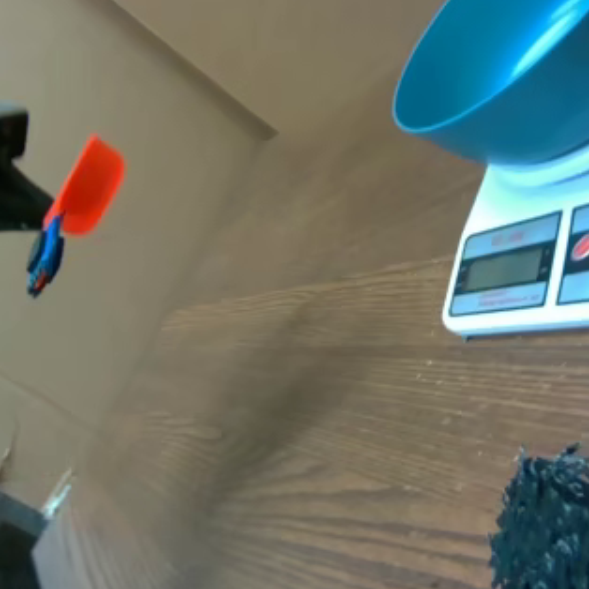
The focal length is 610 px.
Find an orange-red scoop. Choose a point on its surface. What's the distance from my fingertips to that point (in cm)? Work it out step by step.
Where the fingertips would meet: at (215, 489), depth: about 9.5 cm
Orange-red scoop: at (94, 181), depth: about 37.2 cm
Forward = object depth - fingertip depth = 37.2 - 9.5 = 27.7 cm
Right of the fingertips: about -7.4 cm
Down from the fingertips: about -8.6 cm
Total distance = sqrt(forward^2 + right^2 + down^2) = sqrt(27.7^2 + (-7.4)^2 + (-8.6)^2) = 29.9 cm
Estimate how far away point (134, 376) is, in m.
0.982
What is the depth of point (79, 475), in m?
0.921
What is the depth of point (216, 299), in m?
0.829
